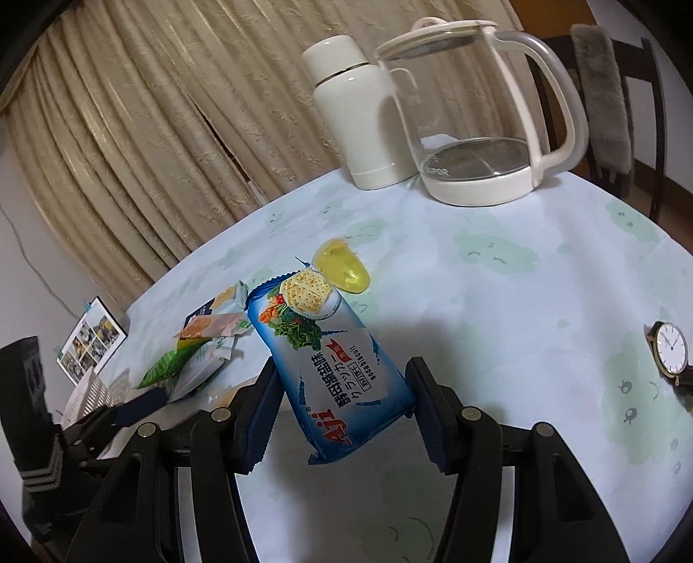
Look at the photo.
In this picture, how far from the camera is the table near x=499, y=302, in centimeters? Number only. Answer: 14.9
Which one is farther, camera-wise: the blue cracker packet near x=328, y=355 or the yellow jelly cup near x=342, y=266? Answer: yellow jelly cup
Report the depth value at the white flask near x=354, y=112. Measure in centimeters. Number only. Answer: 29.7
Judging by depth only, is point x=525, y=224 nearer to the viewer than point x=191, y=275? Write 1 for yes and 0 for no. Answer: 1
